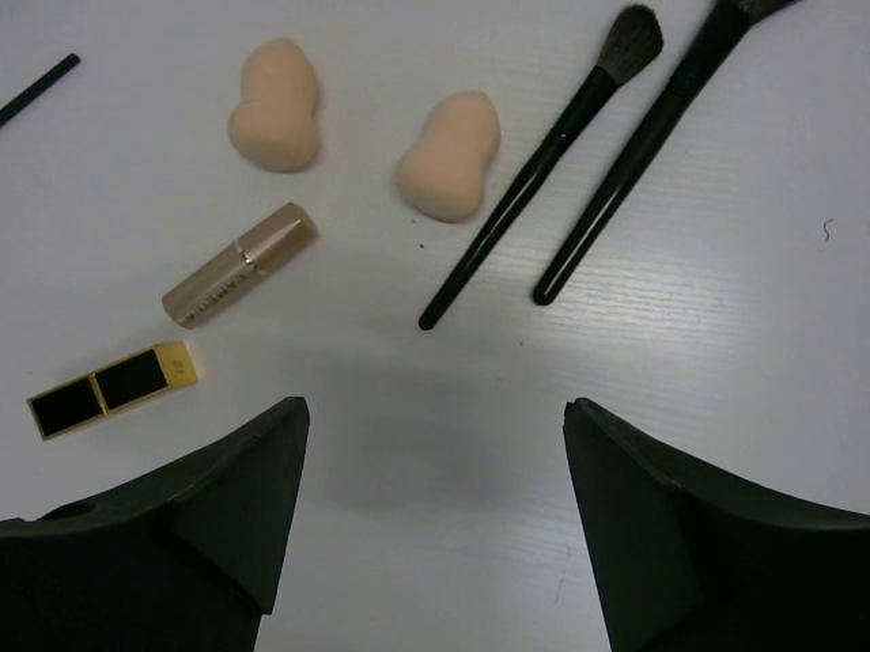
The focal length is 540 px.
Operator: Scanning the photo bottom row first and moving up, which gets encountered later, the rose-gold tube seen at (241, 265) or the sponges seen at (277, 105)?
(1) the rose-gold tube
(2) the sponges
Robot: (2)
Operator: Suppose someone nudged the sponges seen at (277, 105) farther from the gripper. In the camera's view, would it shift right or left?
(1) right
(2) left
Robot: (2)
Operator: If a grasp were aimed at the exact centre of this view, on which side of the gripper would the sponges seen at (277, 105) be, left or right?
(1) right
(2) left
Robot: (2)
